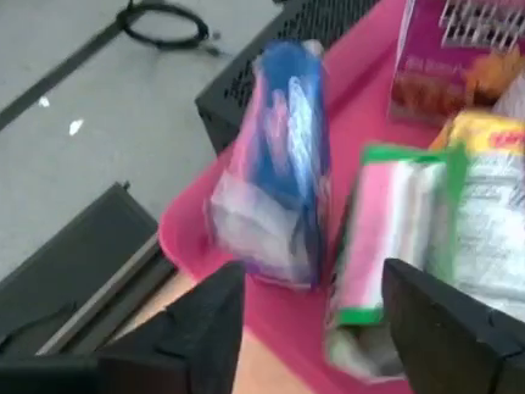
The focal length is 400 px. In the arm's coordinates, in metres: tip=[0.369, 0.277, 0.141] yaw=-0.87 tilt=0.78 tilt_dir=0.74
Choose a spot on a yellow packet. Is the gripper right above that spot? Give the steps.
Yellow packet: at (486, 134)
Where the gripper would land: (302, 333)
Gap right in the picture ~ 0.088 m
Gap up in the picture ~ 0.078 m
Picture right, in the arm's axes = (cos(yaw), sin(yaw)) = (cos(-0.87), sin(-0.87)) = (0.645, -0.764)
Picture up, in the arm's axes = (-sin(yaw), cos(yaw)) = (0.764, 0.645)
Move = gap right * picture right + gap up * picture up = 0.088 * (0.645, -0.764) + 0.078 * (0.764, 0.645) = (0.116, -0.017) m
Target = tip + move = (0.369, 0.277) + (0.116, -0.017) = (0.485, 0.260) m
Length of the move = sqrt(0.116**2 + (-0.017)**2) = 0.117 m
Lined up (within 0.02 m)? 0.117 >= 0.02, so no
